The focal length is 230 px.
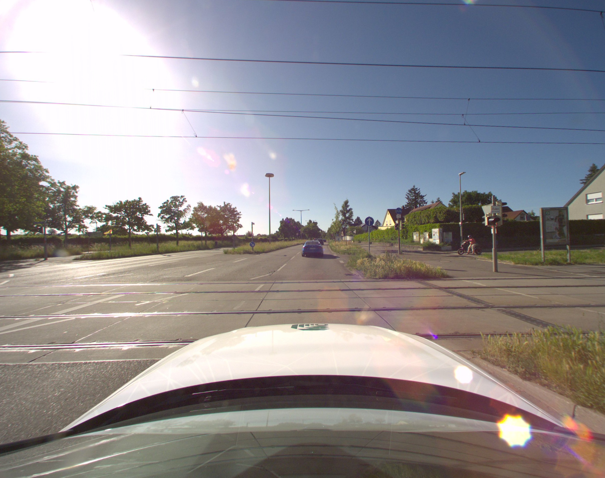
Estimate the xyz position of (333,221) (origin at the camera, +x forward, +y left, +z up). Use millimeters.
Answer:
(45624, -5468, 3194)

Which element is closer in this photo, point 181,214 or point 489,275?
point 489,275

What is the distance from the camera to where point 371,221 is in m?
14.4

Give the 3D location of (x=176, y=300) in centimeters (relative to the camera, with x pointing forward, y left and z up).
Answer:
(596, 344, -163)

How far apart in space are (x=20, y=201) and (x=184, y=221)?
26000 mm

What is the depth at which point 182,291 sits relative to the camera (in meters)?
7.09

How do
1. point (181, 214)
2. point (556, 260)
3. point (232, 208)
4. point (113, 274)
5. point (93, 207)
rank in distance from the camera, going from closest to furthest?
point (113, 274), point (556, 260), point (93, 207), point (181, 214), point (232, 208)

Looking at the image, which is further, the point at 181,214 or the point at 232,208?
the point at 232,208

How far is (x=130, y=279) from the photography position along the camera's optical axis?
30.9ft

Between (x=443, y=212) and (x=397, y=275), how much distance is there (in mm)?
19701

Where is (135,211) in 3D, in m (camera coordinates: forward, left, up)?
(40.64, 30.74, 4.68)

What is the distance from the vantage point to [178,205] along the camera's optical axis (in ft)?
160

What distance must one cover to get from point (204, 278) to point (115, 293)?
3.02 meters

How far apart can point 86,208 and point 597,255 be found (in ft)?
203

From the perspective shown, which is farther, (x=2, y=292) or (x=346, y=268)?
(x=346, y=268)

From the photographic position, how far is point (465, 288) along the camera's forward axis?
7090 millimetres

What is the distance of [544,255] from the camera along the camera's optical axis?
12.0 m

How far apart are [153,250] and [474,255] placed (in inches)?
1251

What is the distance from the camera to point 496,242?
861 inches

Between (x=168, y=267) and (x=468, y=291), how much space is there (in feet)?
47.8

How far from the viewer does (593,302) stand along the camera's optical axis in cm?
535

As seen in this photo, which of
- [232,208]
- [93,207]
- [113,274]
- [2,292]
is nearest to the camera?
[2,292]

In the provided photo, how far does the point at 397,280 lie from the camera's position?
8.60m
